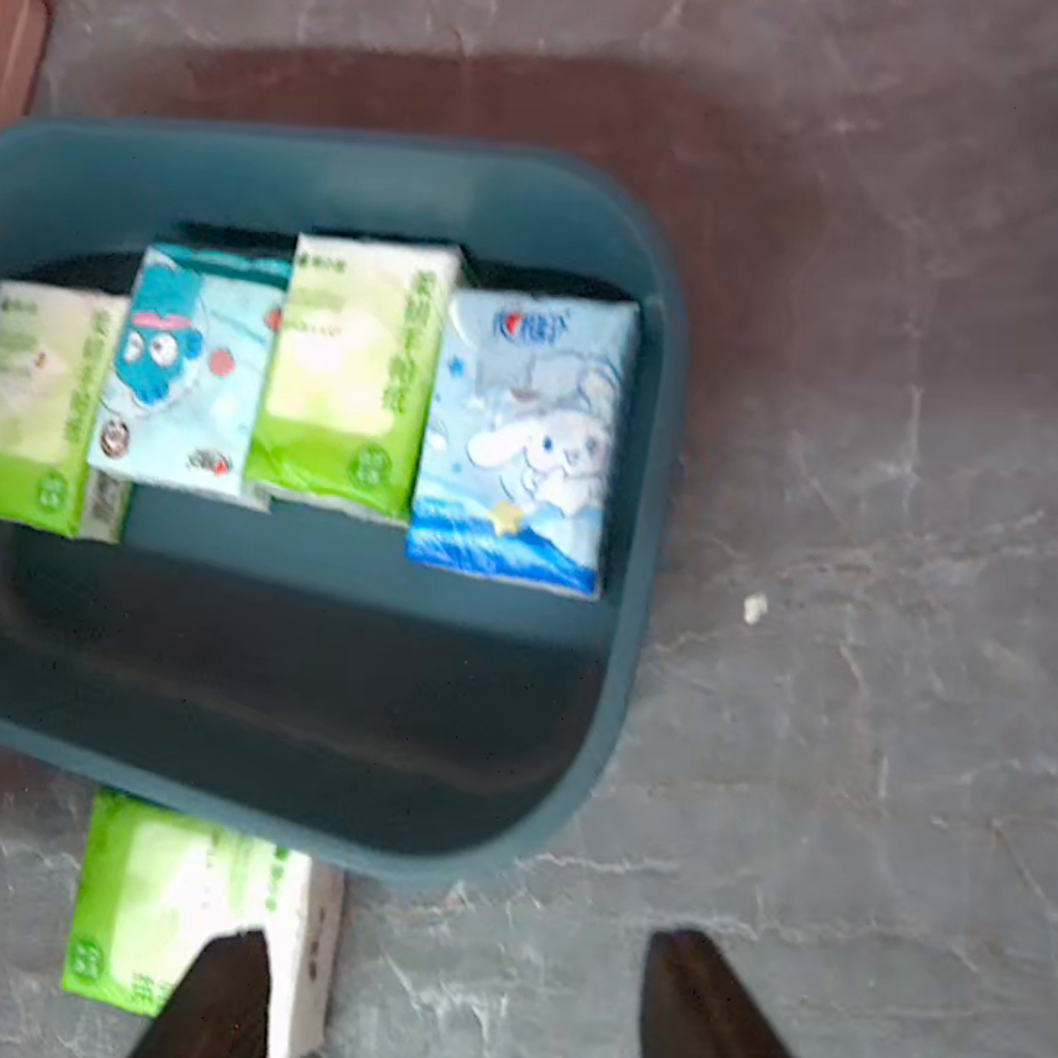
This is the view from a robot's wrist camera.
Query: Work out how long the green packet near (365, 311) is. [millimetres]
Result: 73
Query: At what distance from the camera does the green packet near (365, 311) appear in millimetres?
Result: 284
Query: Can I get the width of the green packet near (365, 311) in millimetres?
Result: 48
